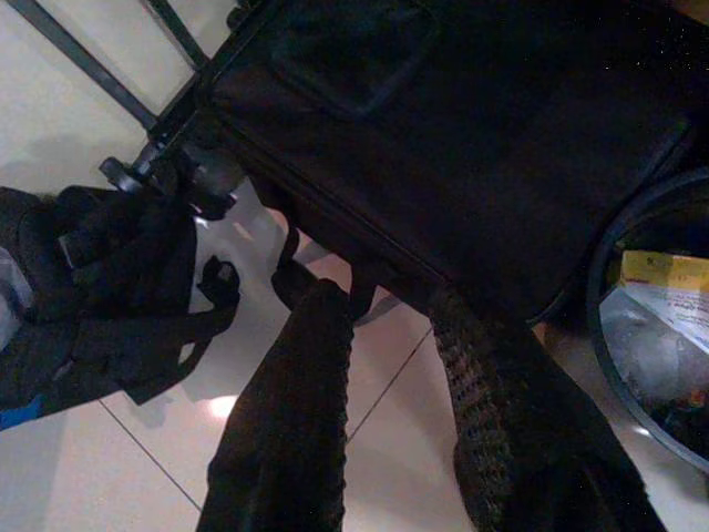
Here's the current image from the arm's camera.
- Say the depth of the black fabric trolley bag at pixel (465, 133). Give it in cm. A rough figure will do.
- 40 cm
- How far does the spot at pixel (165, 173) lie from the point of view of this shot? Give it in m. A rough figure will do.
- 0.63 m
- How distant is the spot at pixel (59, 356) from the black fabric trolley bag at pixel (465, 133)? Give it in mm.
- 460 mm
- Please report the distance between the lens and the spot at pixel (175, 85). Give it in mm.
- 639 mm
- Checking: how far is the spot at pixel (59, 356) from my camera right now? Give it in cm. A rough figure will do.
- 46 cm
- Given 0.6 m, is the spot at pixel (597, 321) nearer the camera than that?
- yes
